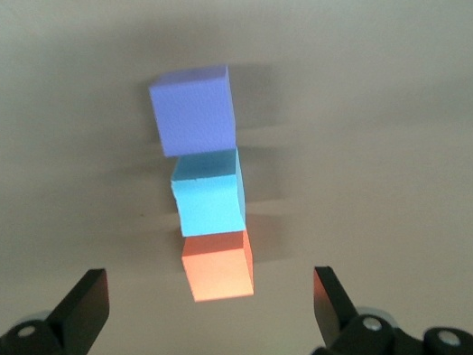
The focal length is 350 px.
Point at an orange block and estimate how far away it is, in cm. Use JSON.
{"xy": [218, 266], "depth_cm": 35.4}
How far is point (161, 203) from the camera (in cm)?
39.4
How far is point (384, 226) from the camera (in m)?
0.40
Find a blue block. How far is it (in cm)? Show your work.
Pixel: (190, 98)
Opposite edges: (155, 116), (232, 106)
Span in pixels = sqrt((232 - 155)**2 + (116 - 106)**2) = 78 px
Actual span ~ 6.4 cm
Distance from the camera = focal length * actual span / span in pixels = 350 * 6.4 / 78 = 28.7 cm
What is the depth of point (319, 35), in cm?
31.5
